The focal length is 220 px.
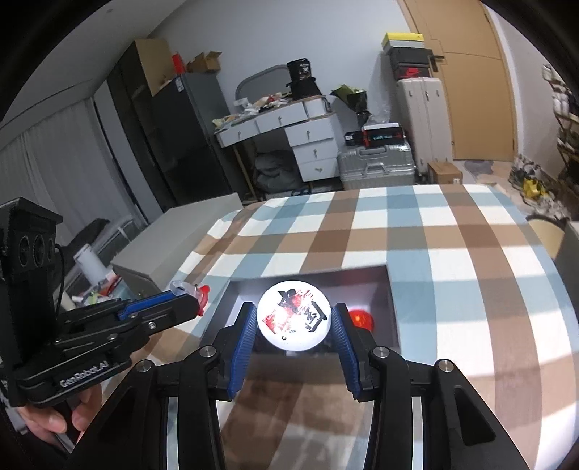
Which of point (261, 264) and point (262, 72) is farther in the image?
point (262, 72)

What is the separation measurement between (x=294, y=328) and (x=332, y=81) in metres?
2.012

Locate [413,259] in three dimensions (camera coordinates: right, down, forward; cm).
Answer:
(16.3, 1.1, 27.8)

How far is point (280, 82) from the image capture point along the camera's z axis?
1526 millimetres

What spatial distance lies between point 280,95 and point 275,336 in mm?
1857

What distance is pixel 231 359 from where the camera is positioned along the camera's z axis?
7.4 centimetres

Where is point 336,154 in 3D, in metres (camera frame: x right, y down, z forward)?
(0.292, -0.695, 1.489)

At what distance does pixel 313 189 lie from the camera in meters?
1.746

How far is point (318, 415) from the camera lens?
0.529ft

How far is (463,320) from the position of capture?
180 millimetres

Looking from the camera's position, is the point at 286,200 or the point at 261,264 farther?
the point at 286,200

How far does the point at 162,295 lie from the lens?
141 mm

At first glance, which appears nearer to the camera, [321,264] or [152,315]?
[152,315]

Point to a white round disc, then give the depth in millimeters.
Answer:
(293, 320), 118 millimeters

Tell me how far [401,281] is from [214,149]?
1.927 m

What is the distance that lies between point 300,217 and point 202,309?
35.8 centimetres

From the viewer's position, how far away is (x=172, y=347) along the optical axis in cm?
27.5

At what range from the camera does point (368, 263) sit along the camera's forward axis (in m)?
0.301
